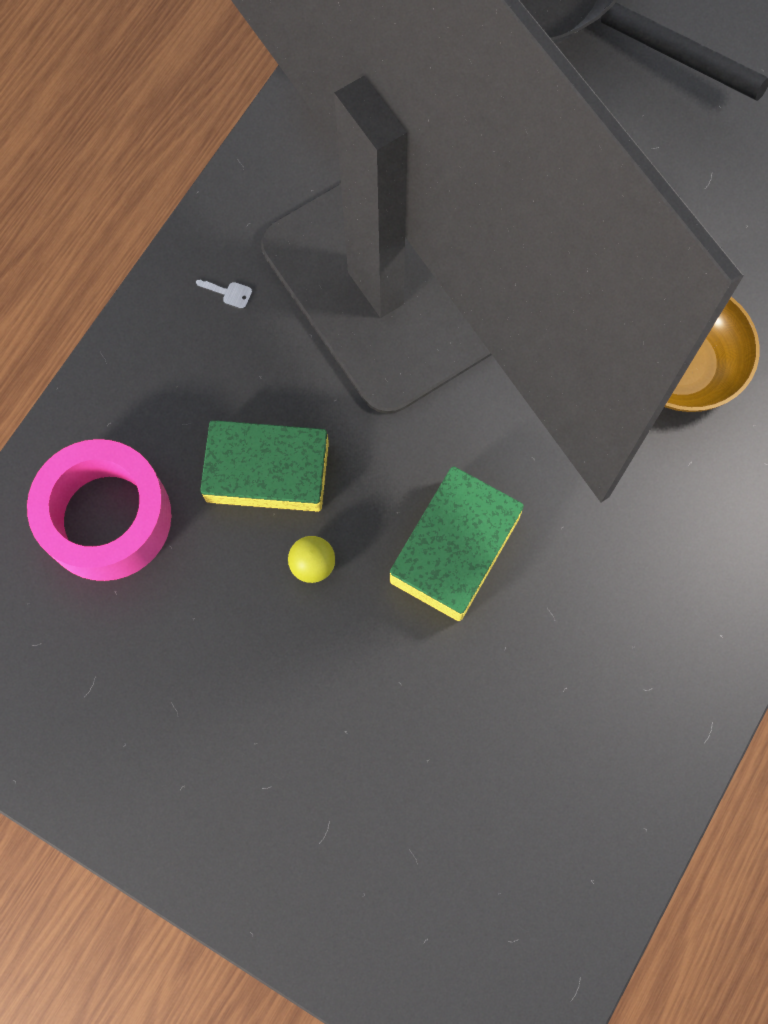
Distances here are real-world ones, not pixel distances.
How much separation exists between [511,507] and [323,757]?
26.0 centimetres

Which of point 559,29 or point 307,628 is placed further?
point 559,29

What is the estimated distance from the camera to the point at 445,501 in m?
1.009

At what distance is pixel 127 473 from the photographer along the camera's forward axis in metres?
1.023

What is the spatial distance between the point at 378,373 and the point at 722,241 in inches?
13.69

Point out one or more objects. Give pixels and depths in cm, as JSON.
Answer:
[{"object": "ball", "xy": [311, 559], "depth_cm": 99.5}, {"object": "sponge", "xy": [455, 543], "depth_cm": 99.9}]

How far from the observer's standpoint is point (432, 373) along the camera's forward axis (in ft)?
3.516

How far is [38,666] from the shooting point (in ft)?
3.320

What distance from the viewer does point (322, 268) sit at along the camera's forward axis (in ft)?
3.612

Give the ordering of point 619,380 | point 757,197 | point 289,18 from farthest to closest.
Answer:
point 757,197 → point 289,18 → point 619,380

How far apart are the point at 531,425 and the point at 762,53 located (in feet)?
1.488

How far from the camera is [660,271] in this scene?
61.8 centimetres

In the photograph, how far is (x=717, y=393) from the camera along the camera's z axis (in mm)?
1060

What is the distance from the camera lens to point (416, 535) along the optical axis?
1.001 m

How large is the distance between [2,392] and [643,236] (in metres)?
1.652

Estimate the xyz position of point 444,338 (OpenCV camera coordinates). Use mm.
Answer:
(55, -156, 1081)

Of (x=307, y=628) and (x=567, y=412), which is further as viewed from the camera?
(x=307, y=628)

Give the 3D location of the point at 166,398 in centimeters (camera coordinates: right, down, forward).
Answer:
(-19.6, -10.2, 107.8)
